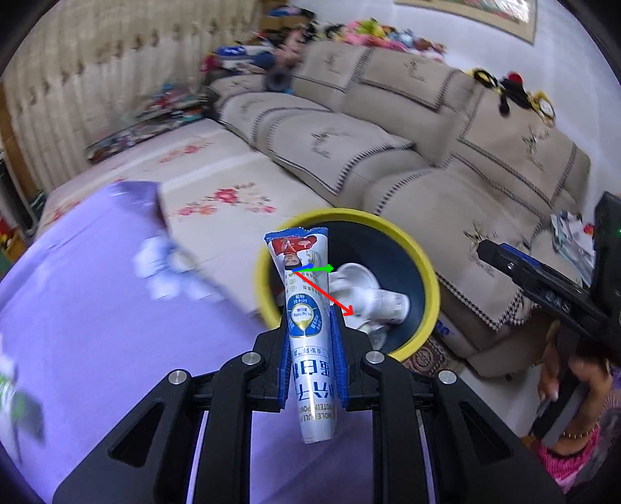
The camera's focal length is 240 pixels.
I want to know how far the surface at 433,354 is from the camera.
It's 86.6 cm away.
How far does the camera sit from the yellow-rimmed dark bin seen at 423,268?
30.4 cm, roughly.
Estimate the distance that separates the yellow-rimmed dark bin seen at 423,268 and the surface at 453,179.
That's roughly 82.7 cm.
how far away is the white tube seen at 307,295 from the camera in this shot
The camera is 10.4 cm from the white tube seen at 307,295.
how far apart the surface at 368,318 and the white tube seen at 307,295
Approximately 24.6 cm.
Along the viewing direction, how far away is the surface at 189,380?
About 6.0 cm.
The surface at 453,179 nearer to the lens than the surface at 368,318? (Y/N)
N
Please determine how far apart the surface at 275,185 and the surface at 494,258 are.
113.7 cm
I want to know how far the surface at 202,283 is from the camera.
It's 20.4 cm away.
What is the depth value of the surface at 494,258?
About 15.4 cm.
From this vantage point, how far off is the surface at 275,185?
It's 118.3 cm away.
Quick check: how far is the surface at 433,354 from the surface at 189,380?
I get 106.4 cm.
